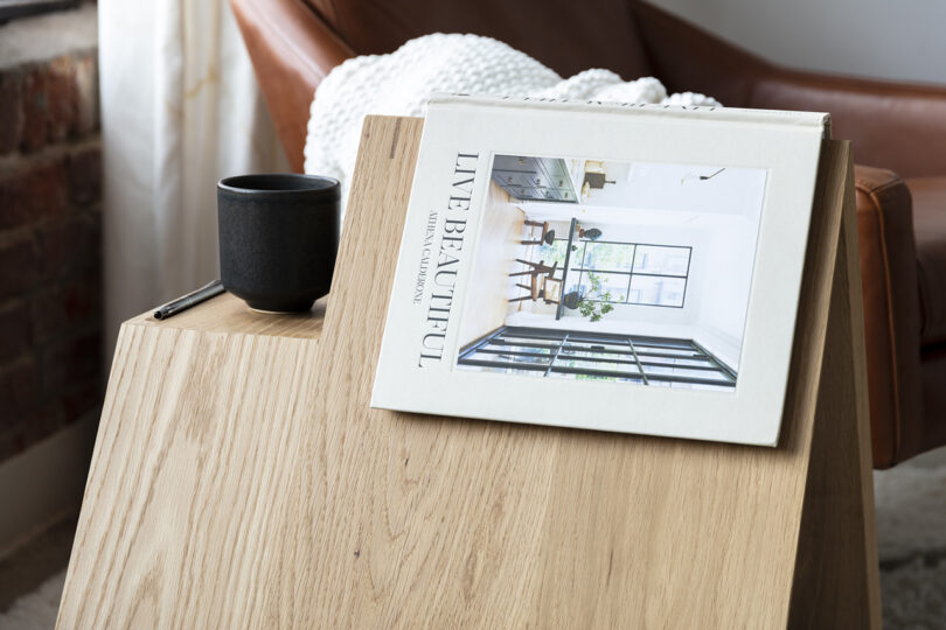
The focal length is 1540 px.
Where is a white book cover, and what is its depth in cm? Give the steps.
Location: (603, 266)
Opposite edges: (392, 291), (806, 242)
Apparent size = sqrt((806 - 392)**2 + (291 - 242)**2) = 417 px
True size ~ 28.6 cm
Distance = focal length * true size / apparent size = 1540 * 28.6 / 417 = 105.6 cm
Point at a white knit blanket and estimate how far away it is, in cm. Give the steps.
Location: (445, 75)
Opposite edges: (312, 106), (718, 103)
Apparent size = sqrt((718 - 312)**2 + (106 - 103)**2) = 406 px
True size ~ 38.2 cm
Distance = focal length * true size / apparent size = 1540 * 38.2 / 406 = 144.9 cm
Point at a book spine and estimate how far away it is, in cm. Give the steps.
Location: (641, 111)
Opposite edges: (428, 100), (827, 121)
Apparent size = sqrt((827 - 428)**2 + (121 - 100)**2) = 400 px
True size ~ 27.8 cm
Distance = focal length * true size / apparent size = 1540 * 27.8 / 400 = 107.0 cm
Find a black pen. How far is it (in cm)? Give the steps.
Location: (189, 300)
Opposite edges: (154, 316), (222, 285)
Apparent size = sqrt((222 - 154)**2 + (316 - 285)**2) = 75 px
True size ~ 5.9 cm
Distance = focal length * true size / apparent size = 1540 * 5.9 / 75 = 121.1 cm
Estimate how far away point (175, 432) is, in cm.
110.3
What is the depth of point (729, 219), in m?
1.047
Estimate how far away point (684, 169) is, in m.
1.061
